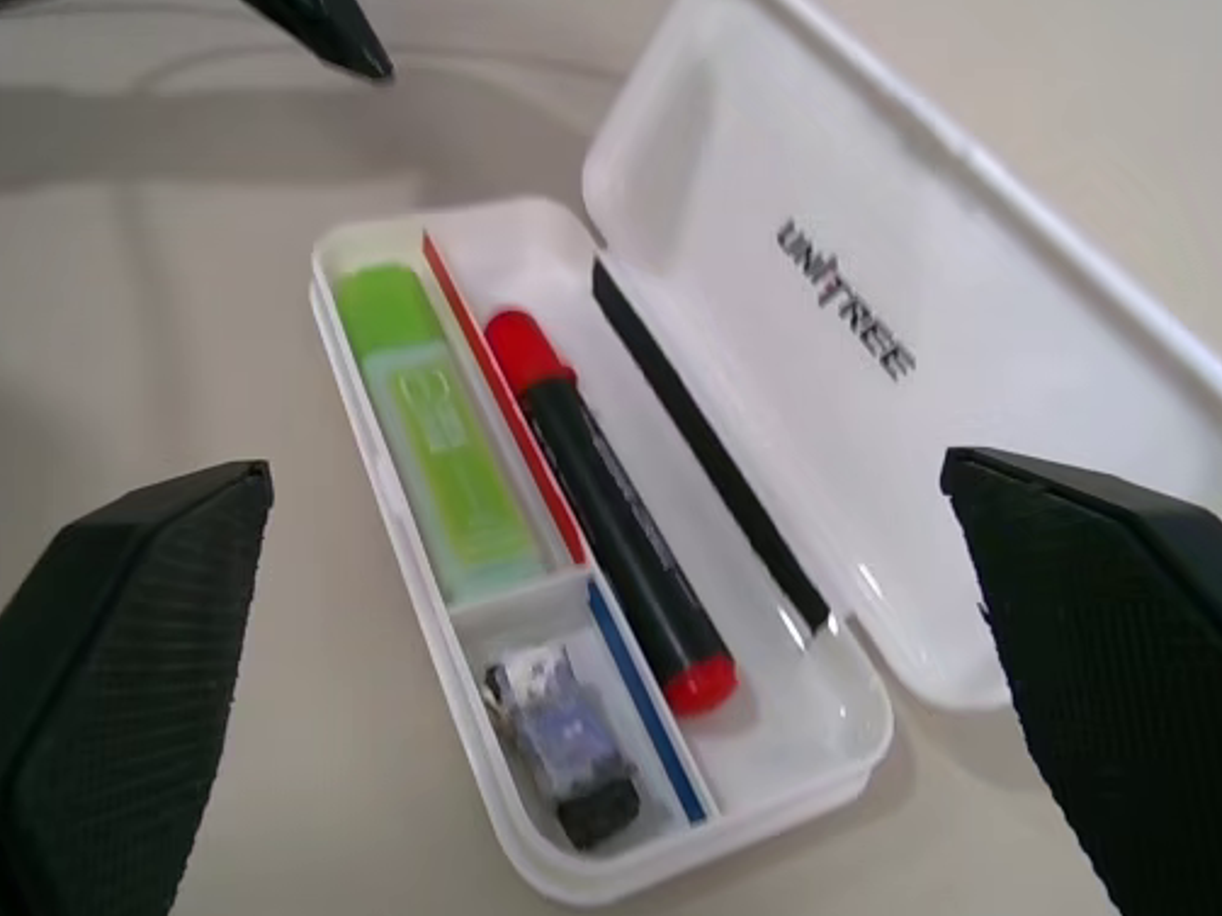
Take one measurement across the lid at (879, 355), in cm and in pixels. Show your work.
Real span ≈ 9.8 cm
Opposite edges: (759, 490), (1028, 190)
Apparent span = sqrt((1028 - 759)^2 + (490 - 190)^2) = 403 px
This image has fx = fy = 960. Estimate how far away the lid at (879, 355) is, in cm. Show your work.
Depth = focal length * real span / apparent span = 960 * 9.8 / 403 = 23.3 cm
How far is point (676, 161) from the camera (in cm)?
29.6
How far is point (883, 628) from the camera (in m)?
0.222
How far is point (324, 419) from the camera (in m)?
0.269
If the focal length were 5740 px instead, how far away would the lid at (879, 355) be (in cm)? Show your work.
Depth = focal length * real span / apparent span = 5740 * 9.8 / 403 = 139.6 cm
